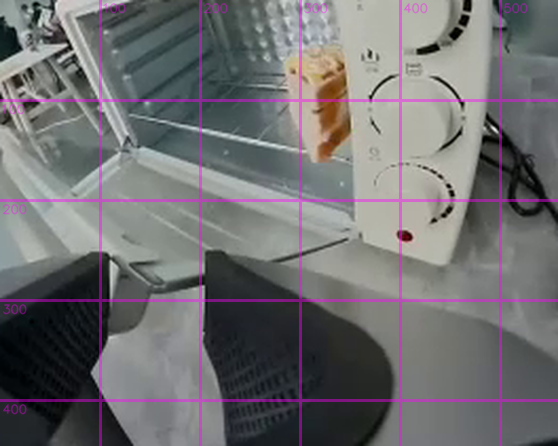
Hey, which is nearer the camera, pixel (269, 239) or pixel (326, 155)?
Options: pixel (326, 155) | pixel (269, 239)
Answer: pixel (326, 155)
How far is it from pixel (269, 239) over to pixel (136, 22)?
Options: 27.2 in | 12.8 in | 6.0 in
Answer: 12.8 in
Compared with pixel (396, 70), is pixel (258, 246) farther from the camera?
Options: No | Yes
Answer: Yes
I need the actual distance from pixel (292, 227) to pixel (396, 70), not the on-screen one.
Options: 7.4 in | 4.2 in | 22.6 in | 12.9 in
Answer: 7.4 in
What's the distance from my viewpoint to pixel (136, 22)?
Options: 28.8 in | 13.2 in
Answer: 13.2 in
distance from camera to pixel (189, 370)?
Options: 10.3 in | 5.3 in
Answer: 10.3 in
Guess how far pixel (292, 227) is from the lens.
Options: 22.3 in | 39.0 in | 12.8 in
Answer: 12.8 in
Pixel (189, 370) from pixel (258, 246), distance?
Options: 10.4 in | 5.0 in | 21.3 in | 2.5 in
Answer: 5.0 in
